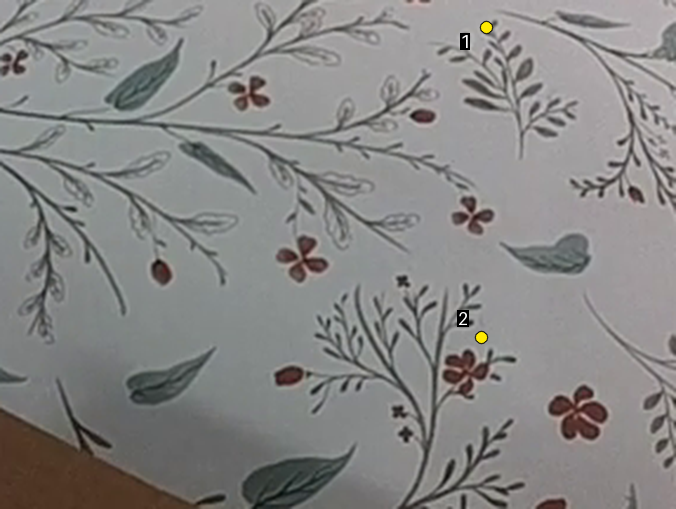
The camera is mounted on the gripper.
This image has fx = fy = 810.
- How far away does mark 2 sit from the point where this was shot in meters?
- 0.231 metres.
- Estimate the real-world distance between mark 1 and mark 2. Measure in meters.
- Just about 0.117 metres.
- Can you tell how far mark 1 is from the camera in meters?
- Somewhere near 0.280 metres.
